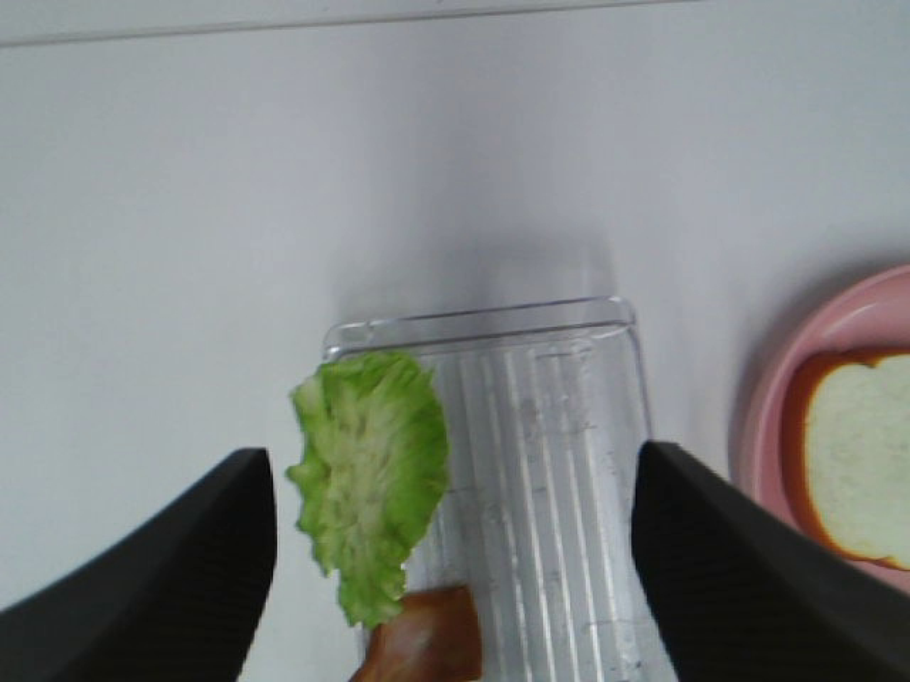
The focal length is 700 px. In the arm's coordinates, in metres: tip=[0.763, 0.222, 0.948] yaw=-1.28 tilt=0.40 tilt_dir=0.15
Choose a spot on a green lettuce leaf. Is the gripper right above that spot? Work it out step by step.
Green lettuce leaf: at (371, 476)
Going straight down, the gripper lands at: (415, 393)
Gap right in the picture ≈ -0.019 m
Gap up in the picture ≈ -0.035 m
Picture right, in the arm's axes = (cos(yaw), sin(yaw)) = (cos(-1.28), sin(-1.28)) = (0.287, -0.958)
Picture up, in the arm's axes = (-sin(yaw), cos(yaw)) = (0.958, 0.287)
Move = gap right * picture right + gap up * picture up = -0.019 * (0.287, -0.958) + (-0.035) * (0.958, 0.287) = (-0.039, 0.008) m
Goal = tip + move = (0.763, 0.222) + (-0.039, 0.008) = (0.724, 0.230) m
Length of the move = sqrt((-0.039)^2 + 0.008^2) = 0.040 m
Lined up (within 0.02 m)? 0.040 >= 0.02, so no
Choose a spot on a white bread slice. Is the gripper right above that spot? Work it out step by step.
White bread slice: at (848, 453)
Going straight down, the gripper lands at: (415, 393)
Gap right in the picture ≈ 0.197 m
Gap up in the picture ≈ -0.025 m
Picture right, in the arm's axes = (cos(yaw), sin(yaw)) = (cos(-1.28), sin(-1.28)) = (0.287, -0.958)
Picture up, in the arm's axes = (-sin(yaw), cos(yaw)) = (0.958, 0.287)
Move = gap right * picture right + gap up * picture up = 0.197 * (0.287, -0.958) + (-0.025) * (0.958, 0.287) = (0.033, -0.196) m
Goal = tip + move = (0.763, 0.222) + (0.033, -0.196) = (0.796, 0.026) m
Length of the move = sqrt(0.033^2 + (-0.196)^2) = 0.199 m
Lined up (within 0.02 m)? 0.199 >= 0.02, so no
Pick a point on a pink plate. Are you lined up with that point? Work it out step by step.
Pink plate: at (870, 316)
Going straight down, the gripper lands at: (415, 393)
Gap right in the picture ≈ 0.220 m
Gap up in the picture ≈ 0.040 m
Picture right, in the arm's axes = (cos(yaw), sin(yaw)) = (cos(-1.28), sin(-1.28)) = (0.287, -0.958)
Picture up, in the arm's axes = (-sin(yaw), cos(yaw)) = (0.958, 0.287)
Move = gap right * picture right + gap up * picture up = 0.220 * (0.287, -0.958) + 0.040 * (0.958, 0.287) = (0.101, -0.199) m
Goal = tip + move = (0.763, 0.222) + (0.101, -0.199) = (0.864, 0.023) m
Length of the move = sqrt(0.101^2 + (-0.199)^2) = 0.223 m
Lined up (within 0.02 m)? 0.223 >= 0.02, so no
